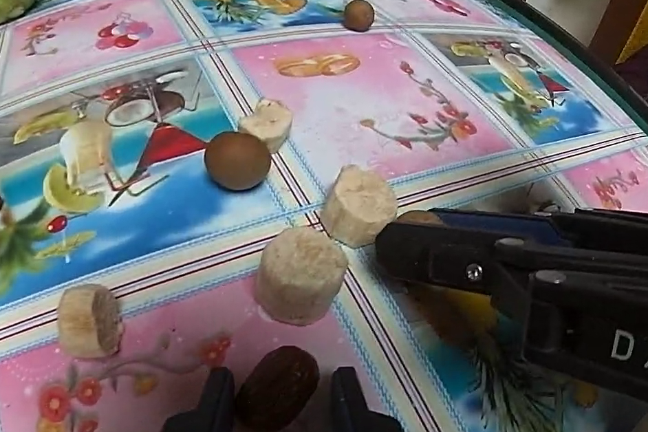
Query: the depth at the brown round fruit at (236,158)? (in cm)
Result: 15.5
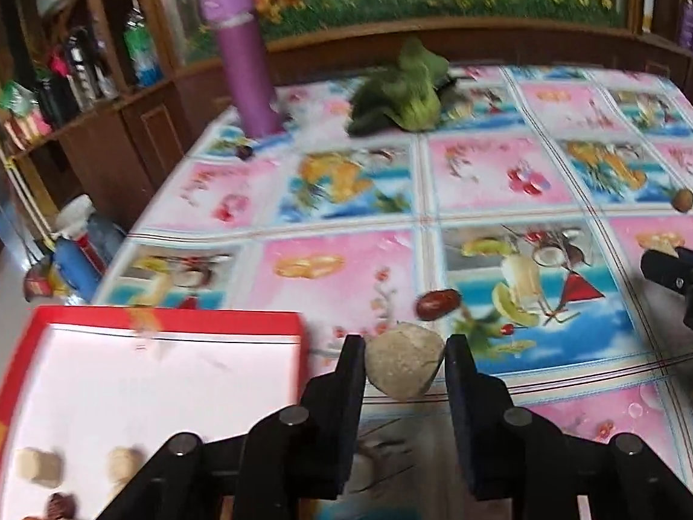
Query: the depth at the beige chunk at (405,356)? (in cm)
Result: 11.5
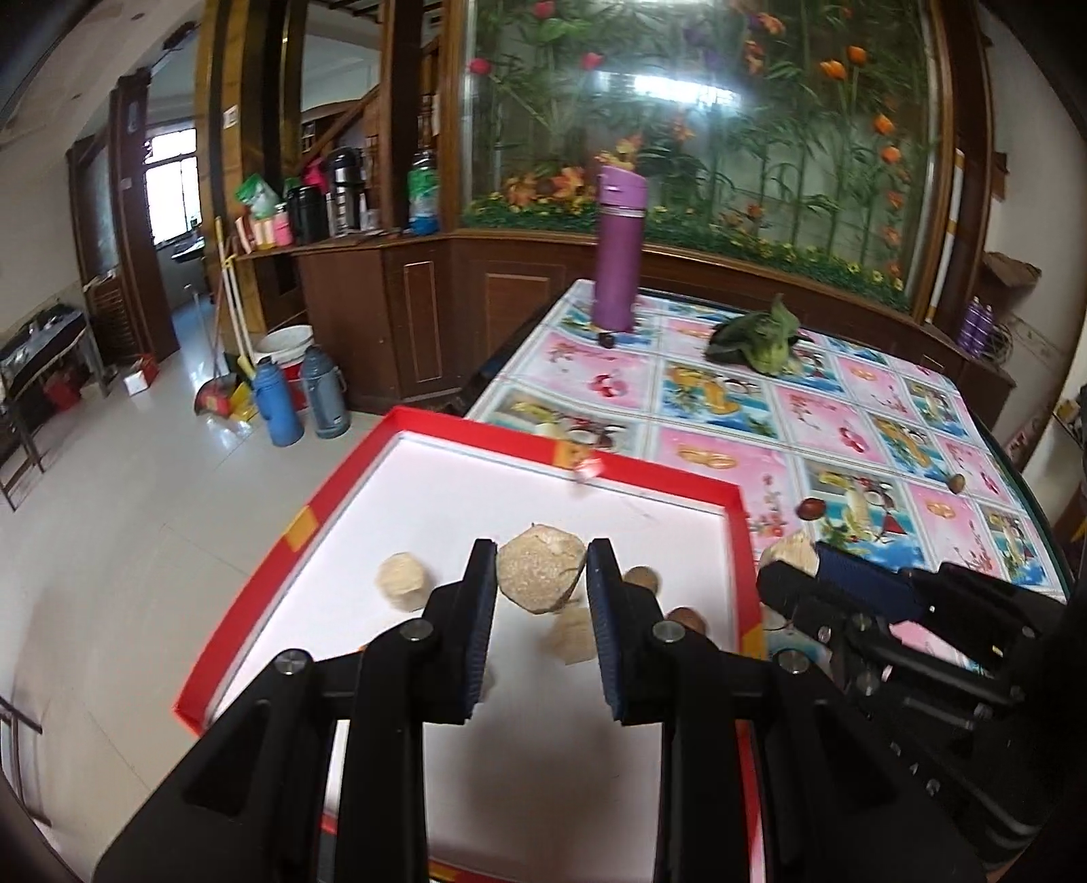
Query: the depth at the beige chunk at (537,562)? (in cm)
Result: 11.4
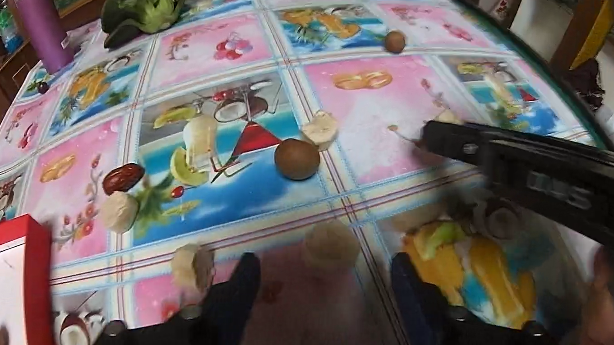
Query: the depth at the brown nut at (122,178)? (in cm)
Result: 14.8
